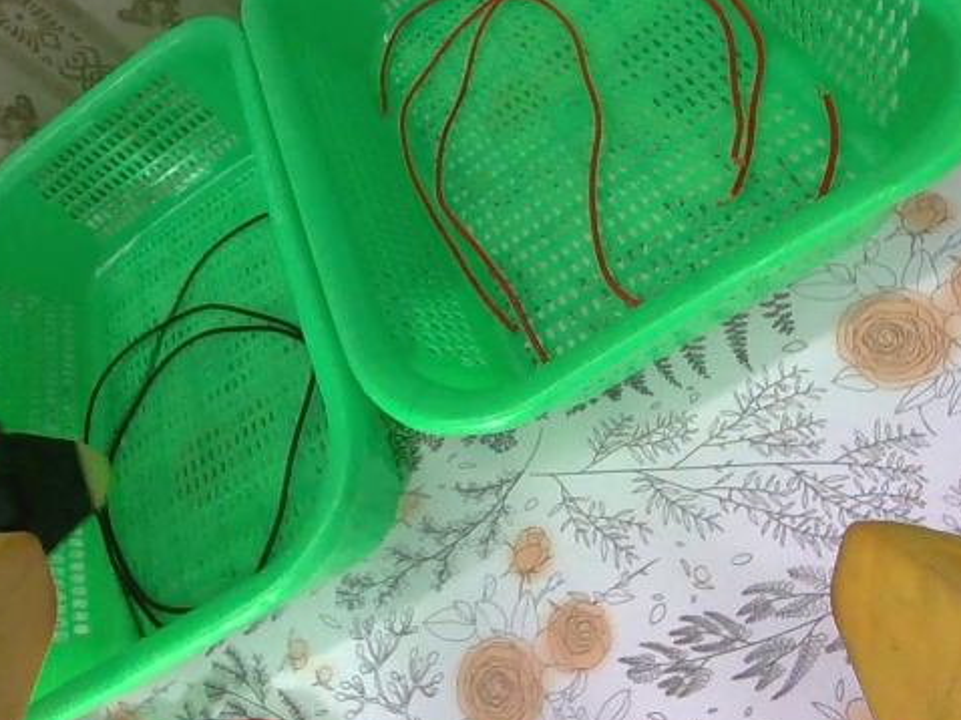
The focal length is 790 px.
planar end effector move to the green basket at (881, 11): right: 7 in, up: 1 in
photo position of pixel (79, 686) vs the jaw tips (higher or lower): lower
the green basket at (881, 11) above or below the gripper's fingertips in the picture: above
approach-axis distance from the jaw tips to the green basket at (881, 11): 10 in
